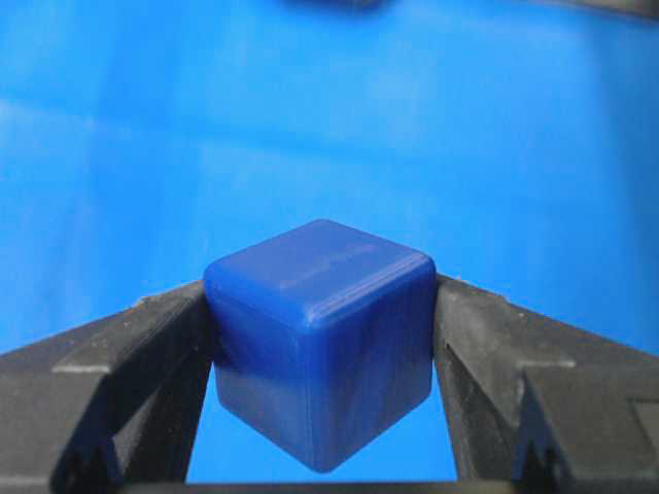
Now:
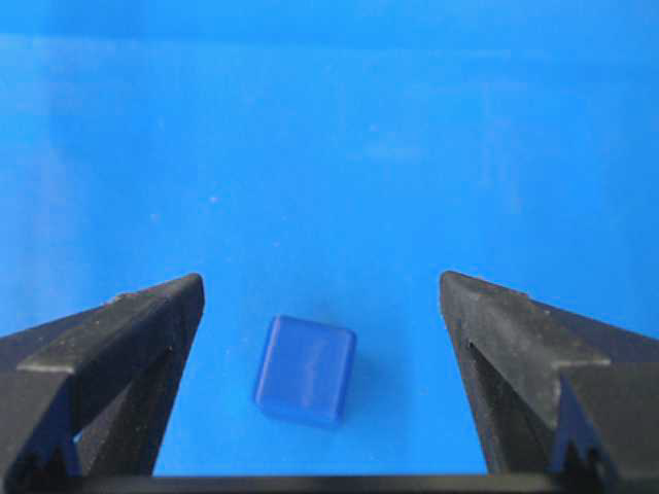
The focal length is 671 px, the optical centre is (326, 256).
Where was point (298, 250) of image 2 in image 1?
hidden
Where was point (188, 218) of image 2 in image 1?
[181, 260]
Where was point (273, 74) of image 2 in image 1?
[256, 166]
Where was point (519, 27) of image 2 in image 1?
[435, 159]
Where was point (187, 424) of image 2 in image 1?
hidden
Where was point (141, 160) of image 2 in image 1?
[150, 213]
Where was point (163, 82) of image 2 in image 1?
[173, 160]
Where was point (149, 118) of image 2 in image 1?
[160, 184]
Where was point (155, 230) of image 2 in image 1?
[155, 264]
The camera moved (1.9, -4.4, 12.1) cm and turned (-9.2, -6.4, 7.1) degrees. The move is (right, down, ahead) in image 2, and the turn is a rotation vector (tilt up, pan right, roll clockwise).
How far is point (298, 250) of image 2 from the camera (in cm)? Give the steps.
Match in image 1: hidden, so can't triangulate
Estimated depth ≈ 34.4 cm
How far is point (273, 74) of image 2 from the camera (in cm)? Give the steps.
Match in image 1: (256, 166)
Lens distortion: small
With the camera's turn undone = (256, 166) rotated by (9.2, 6.4, -7.1) degrees = (312, 59)
Shift in x = 312 - 273 = 39 px
Pixels from centre = 312 - 326 = -14 px
Depth = (focal length * move right - pixels from centre * move ahead) / shift = (671 * 1.9 - (-14) * 12.1) / 39 = (1274.9 - (-169.4)) / 39 = 1444.3 / 39 = 37.0 cm
